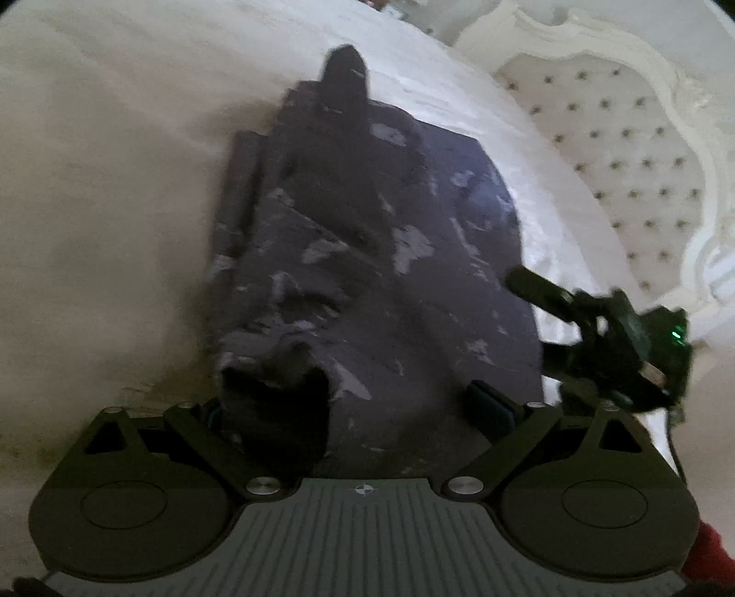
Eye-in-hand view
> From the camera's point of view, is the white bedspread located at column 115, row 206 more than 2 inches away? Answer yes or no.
yes
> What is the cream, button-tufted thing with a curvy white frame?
a headboard
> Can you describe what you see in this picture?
A folded dark grey cloth item with a lighter patchy pattern is on a pale bed in front of a gripper, with another black device to the right and a tufted headboard behind.
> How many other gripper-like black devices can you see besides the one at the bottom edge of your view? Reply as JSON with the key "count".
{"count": 1}
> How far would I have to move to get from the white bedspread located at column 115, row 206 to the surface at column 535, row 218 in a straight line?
26.9 inches
